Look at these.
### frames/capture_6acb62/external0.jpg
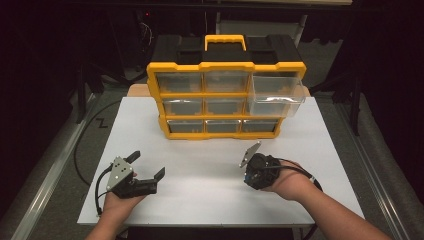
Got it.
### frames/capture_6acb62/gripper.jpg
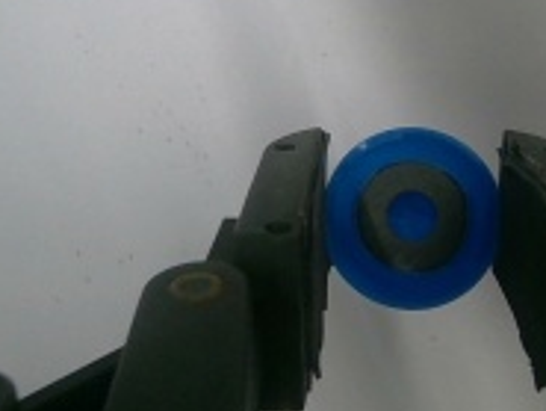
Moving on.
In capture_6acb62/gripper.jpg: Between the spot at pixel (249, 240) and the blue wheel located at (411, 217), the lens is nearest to the spot at pixel (249, 240).
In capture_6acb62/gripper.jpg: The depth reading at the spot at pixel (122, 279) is 0.15 m.
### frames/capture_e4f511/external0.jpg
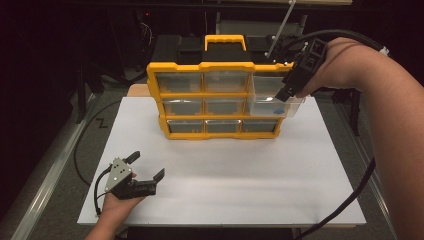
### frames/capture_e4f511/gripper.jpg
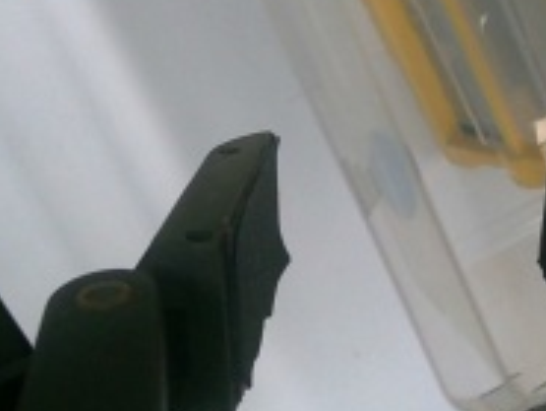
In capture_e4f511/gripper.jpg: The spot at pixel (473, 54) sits 0.28 m from the camera.
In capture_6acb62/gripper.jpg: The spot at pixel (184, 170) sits 0.15 m from the camera.
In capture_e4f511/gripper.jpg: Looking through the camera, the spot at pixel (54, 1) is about 0.39 m away.
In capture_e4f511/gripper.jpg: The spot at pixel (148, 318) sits 0.07 m from the camera.
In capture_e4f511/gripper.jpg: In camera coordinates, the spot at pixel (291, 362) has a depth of 0.44 m.
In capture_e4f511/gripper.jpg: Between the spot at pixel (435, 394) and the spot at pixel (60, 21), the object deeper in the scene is the spot at pixel (435, 394).
